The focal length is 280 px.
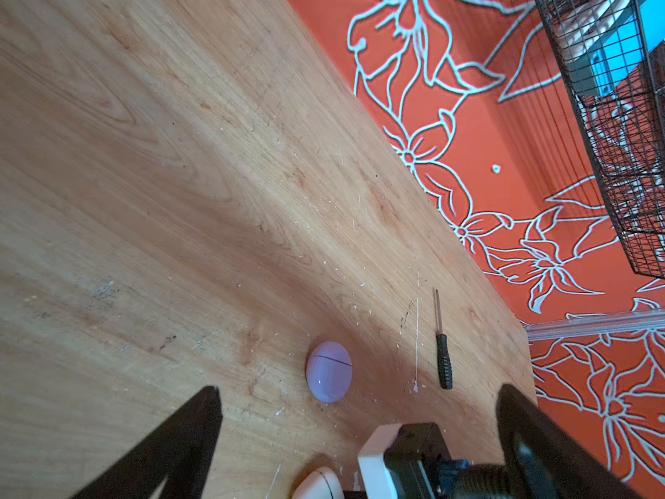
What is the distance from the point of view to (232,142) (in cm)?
28.7

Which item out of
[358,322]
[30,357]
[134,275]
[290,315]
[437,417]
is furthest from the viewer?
[437,417]

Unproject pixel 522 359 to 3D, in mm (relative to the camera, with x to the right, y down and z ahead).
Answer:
(509, 274, 712)

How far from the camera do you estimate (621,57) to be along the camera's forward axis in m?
0.25

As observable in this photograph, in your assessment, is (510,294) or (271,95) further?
(510,294)

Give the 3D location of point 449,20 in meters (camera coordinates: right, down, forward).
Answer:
(0.177, -0.323, 0.397)

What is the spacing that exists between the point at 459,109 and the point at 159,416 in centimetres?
55.6

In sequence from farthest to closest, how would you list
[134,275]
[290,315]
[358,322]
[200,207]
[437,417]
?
1. [437,417]
2. [358,322]
3. [290,315]
4. [200,207]
5. [134,275]

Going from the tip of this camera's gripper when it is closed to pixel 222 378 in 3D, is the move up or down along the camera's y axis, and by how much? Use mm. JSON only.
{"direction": "down", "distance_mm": 43}

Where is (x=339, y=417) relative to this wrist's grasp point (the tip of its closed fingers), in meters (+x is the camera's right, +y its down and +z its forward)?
(0.001, 0.107, 0.186)

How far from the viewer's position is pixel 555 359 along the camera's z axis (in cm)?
78.0

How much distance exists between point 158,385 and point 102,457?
3.8cm

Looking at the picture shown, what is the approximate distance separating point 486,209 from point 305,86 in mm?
461

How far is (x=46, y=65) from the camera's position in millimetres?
204

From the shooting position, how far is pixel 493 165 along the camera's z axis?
0.53 meters

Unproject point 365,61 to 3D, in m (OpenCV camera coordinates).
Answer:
(0.059, -0.306, 0.473)

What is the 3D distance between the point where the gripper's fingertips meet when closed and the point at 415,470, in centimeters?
9.1

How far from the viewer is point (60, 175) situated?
193mm

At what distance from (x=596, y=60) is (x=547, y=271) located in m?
0.55

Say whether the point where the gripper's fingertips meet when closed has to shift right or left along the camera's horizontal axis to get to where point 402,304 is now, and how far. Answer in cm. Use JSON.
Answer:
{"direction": "right", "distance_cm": 9.7}

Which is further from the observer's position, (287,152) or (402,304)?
(402,304)

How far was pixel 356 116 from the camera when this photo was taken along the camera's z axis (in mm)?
472

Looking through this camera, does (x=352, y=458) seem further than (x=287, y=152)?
No

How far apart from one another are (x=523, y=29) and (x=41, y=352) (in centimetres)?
59.7

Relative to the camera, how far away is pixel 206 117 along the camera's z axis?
0.28m

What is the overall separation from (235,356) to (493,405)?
0.52 metres

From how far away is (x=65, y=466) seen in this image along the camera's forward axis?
16.2 cm
